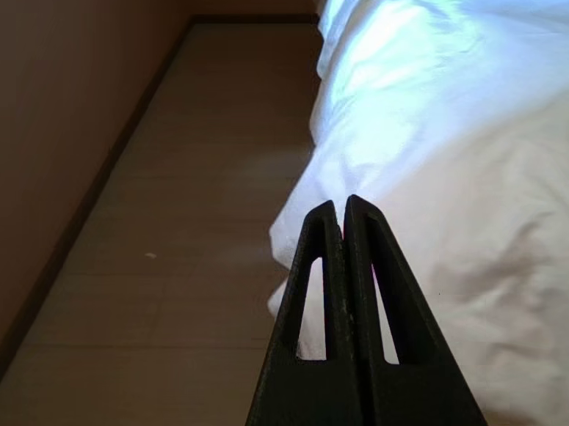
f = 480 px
Q: Tell me the distance between the camera and the floor @ <180, 259>.
A: 45.4in.
Q: How far are the floor @ <180, 259> and pixel <553, 38> from each other?
A: 35.1in.
Q: For this photo, is pixel <553, 38> or pixel <30, 84> closer to the camera?
A: Pixel <553, 38>.
Q: Would you say pixel <120, 153> lies more than 80in from where the camera is?
A: Nope.
Q: Pixel <19, 301>: how much farther than pixel <363, 138>?
A: 19.3in.
Q: Quick check: how far is pixel <11, 237> from pixel <230, 292>?
A: 18.2in.
Q: In three-dimensional space, how far apart are pixel <120, 153> and pixel <363, 138>?
A: 45.9in.
